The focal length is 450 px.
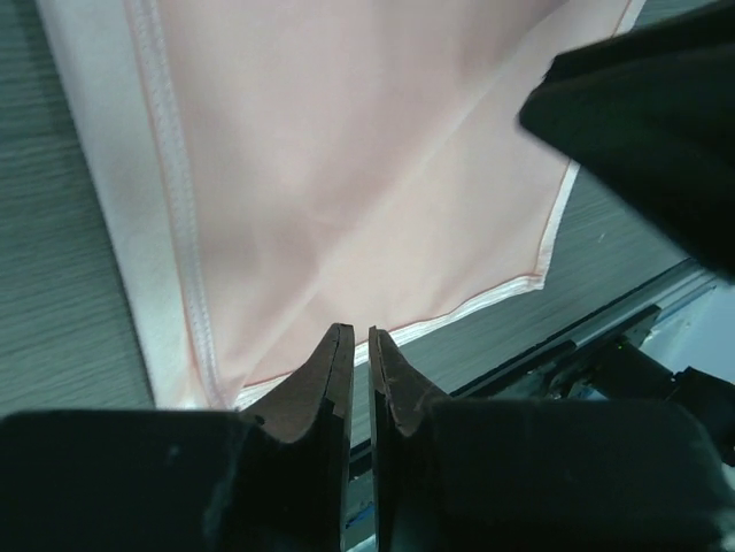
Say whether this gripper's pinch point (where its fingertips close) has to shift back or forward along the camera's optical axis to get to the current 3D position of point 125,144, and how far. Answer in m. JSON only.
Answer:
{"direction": "back", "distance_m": 0.023}

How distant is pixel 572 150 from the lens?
13.9cm

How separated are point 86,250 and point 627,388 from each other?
0.480 metres

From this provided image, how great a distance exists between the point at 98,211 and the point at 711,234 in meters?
0.180

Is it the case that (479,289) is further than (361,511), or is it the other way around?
(361,511)

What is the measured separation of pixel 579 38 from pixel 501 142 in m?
0.059

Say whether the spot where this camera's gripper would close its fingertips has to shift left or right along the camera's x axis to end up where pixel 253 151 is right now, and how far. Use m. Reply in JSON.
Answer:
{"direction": "left", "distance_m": 0.035}

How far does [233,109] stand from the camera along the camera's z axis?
0.453 feet

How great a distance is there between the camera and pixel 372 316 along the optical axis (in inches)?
9.07

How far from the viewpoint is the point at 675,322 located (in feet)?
2.061

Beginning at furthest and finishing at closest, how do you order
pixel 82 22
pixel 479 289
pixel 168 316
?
1. pixel 479 289
2. pixel 168 316
3. pixel 82 22

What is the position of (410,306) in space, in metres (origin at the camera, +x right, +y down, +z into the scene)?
(0.023, 0.015, 0.244)

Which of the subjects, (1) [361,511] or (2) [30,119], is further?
(1) [361,511]

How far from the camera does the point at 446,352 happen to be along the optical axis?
30.2cm

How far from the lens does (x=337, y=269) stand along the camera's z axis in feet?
0.652

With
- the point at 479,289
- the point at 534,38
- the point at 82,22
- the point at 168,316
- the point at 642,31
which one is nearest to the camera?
the point at 82,22

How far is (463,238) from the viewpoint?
24.1 centimetres

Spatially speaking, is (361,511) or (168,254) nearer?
(168,254)

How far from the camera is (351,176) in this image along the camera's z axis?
17.7 centimetres

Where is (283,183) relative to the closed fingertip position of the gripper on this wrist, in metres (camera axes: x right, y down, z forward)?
(-0.027, -0.052, 0.012)

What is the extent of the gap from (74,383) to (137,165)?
84mm

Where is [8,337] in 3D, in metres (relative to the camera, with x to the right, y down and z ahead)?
(-0.111, 0.018, 0.137)

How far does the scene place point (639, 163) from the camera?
131 millimetres

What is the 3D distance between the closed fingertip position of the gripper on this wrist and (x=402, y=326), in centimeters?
10.3

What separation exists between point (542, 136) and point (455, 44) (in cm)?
5.8

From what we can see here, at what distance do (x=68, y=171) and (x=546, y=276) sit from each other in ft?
0.962

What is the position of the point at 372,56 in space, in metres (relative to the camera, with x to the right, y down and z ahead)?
(0.001, -0.077, 0.155)
